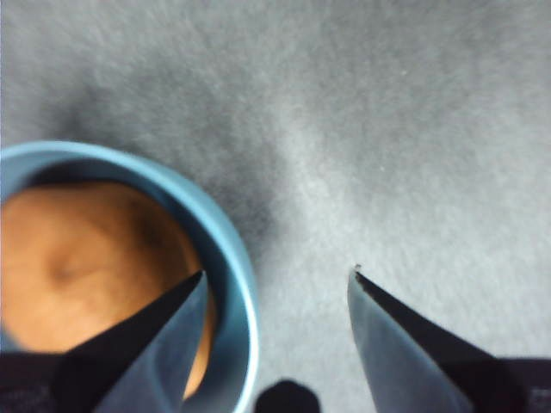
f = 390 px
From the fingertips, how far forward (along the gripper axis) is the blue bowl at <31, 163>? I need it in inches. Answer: approximately 0.4 inches
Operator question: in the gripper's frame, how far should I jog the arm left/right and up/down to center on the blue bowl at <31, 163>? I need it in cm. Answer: left: 8.4 centimetres, then up: 3.8 centimetres
